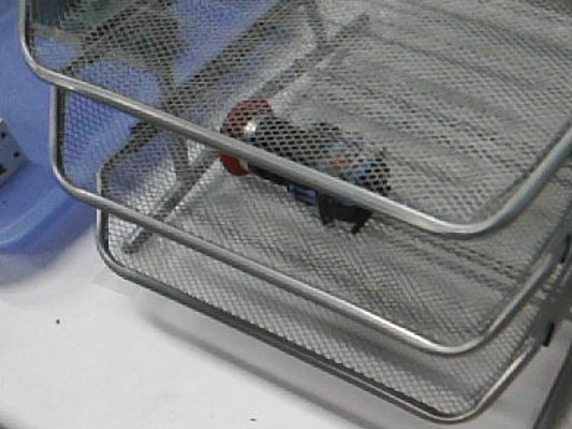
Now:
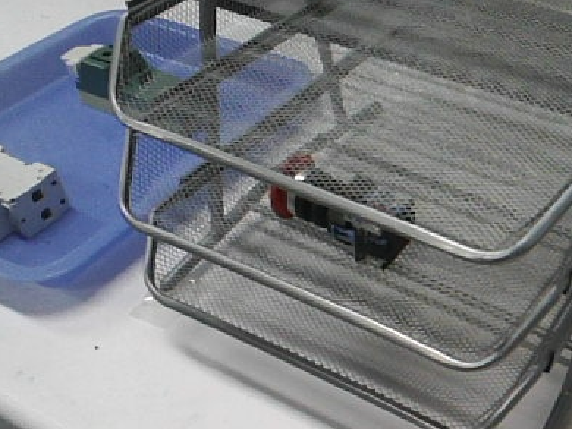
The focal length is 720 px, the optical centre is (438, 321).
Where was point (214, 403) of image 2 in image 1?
[186, 380]
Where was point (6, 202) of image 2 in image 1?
out of view
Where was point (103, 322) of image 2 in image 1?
[64, 292]
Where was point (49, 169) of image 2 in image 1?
out of view
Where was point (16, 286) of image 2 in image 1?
out of view
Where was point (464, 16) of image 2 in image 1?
out of view
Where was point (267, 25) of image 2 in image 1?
out of view
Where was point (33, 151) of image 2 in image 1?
out of view
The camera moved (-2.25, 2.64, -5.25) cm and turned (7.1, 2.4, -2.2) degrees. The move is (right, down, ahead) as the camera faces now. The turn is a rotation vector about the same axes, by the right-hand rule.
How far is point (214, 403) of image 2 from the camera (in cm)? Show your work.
In image 1: (186, 380)
Lens distortion: small
Without the rotation = (186, 380) rotated by (-7.1, -2.4, 2.2) degrees = (143, 462)
Disparity in x = 143 - 214 = -71 px
Pixels from centre = 143 - 438 = -295 px
Depth = (focal length × move right - pixels from centre × move ahead) / disparity = (720 × (-2.25) - (-295) × (-5.25)) / (-71) = (-1620 - 1548.75) / (-71) = -3168.75 / (-71) = 44.6 cm
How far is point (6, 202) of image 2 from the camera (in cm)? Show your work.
In image 1: out of view, so can't triangulate
Estimated depth ≈ 50.9 cm
